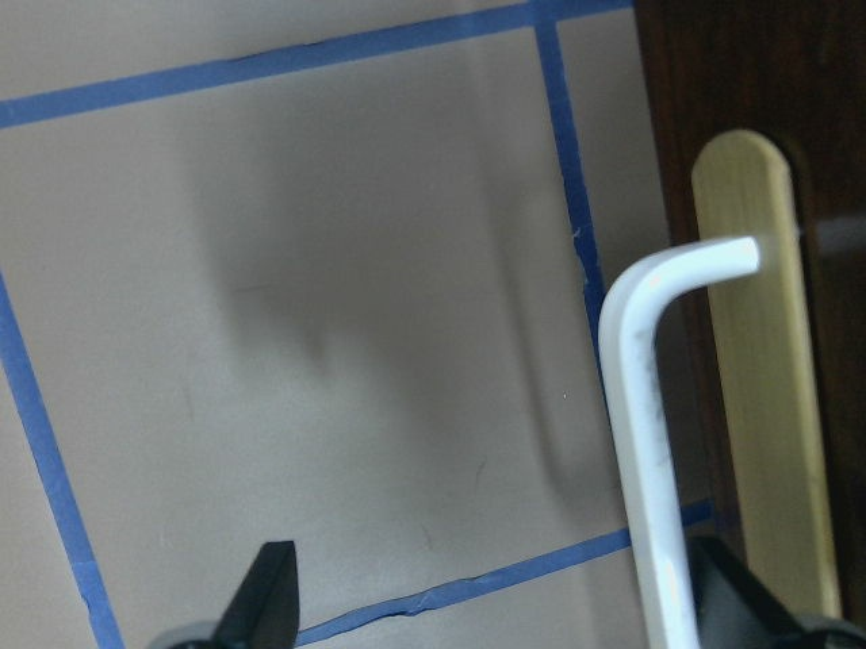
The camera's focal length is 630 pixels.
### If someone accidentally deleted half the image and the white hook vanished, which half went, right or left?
Right.

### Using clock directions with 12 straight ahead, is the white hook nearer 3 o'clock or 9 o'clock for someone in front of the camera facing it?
9 o'clock.

